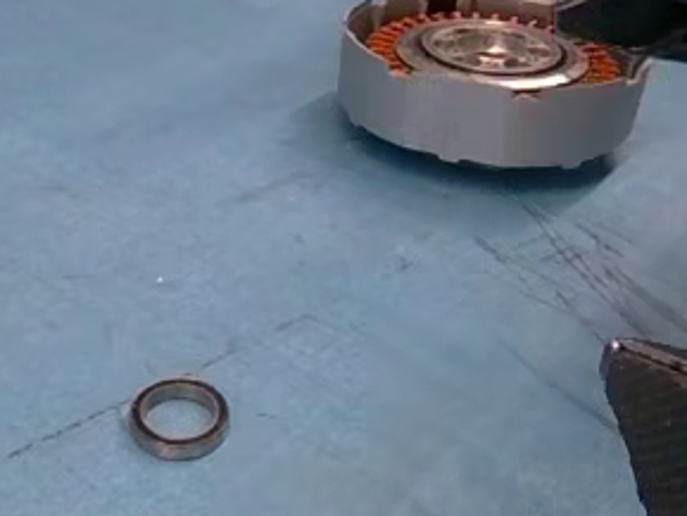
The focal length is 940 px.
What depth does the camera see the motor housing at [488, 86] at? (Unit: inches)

10.2 in

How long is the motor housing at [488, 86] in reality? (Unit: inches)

3.5 in

